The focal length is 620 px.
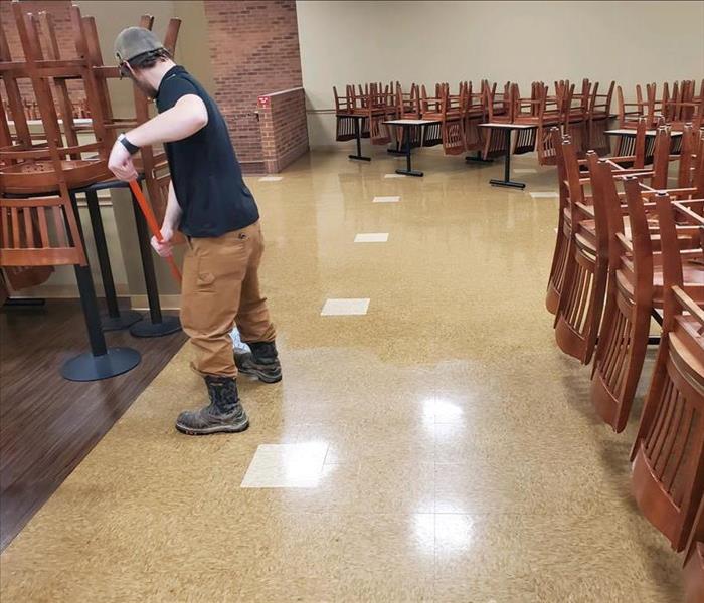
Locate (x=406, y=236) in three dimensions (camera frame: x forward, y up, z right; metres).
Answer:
(4.76, 0.50, 0.42)

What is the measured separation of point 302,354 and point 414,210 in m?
3.06

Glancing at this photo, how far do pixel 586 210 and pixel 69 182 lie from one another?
6.81 ft

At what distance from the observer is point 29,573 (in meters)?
1.70

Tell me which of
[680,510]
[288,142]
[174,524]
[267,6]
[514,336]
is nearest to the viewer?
[680,510]

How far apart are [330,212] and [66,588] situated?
4399 mm

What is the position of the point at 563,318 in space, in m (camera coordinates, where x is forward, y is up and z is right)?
(2.58, -0.07, 0.88)

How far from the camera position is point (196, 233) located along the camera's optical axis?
2061 millimetres

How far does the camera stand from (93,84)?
2557 mm

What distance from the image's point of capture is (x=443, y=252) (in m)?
4.30

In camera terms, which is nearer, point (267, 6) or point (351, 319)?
point (351, 319)

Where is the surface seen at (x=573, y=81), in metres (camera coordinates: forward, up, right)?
(8.24, 2.91, 2.93)

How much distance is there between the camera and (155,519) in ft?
6.13

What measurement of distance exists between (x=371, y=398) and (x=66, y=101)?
2052 mm

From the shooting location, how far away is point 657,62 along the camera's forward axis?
776 cm

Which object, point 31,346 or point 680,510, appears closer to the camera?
point 680,510

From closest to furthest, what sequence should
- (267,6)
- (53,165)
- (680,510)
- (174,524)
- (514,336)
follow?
(680,510) < (174,524) < (53,165) < (514,336) < (267,6)

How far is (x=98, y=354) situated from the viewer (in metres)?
2.91

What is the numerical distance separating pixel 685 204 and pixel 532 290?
1.31 metres

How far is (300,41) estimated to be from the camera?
933 cm

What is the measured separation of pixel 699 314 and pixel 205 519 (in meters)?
1.43

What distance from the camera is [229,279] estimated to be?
2.14 m

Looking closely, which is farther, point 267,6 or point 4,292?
point 267,6
